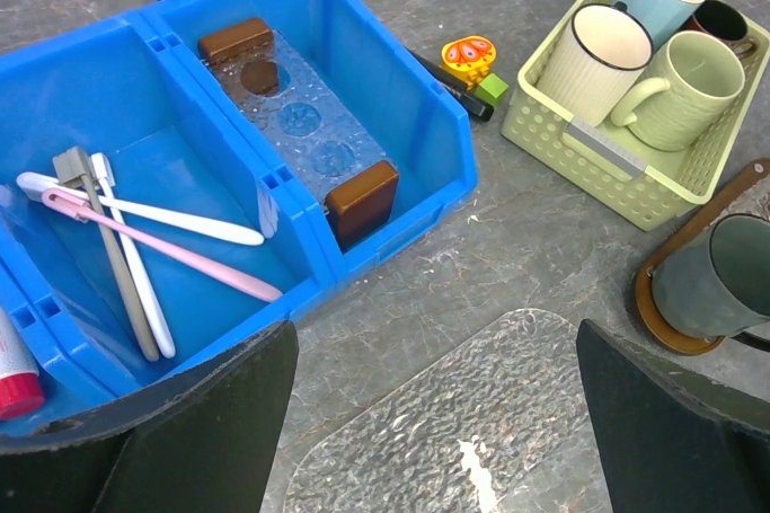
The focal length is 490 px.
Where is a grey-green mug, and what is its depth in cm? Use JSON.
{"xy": [742, 279], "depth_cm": 43.8}
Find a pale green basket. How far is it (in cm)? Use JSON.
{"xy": [652, 183], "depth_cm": 44.6}
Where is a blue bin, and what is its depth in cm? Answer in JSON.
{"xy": [111, 90], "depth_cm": 36.9}
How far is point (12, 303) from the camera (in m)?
0.262
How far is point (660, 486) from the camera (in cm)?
9.3
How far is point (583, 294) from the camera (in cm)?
47.0
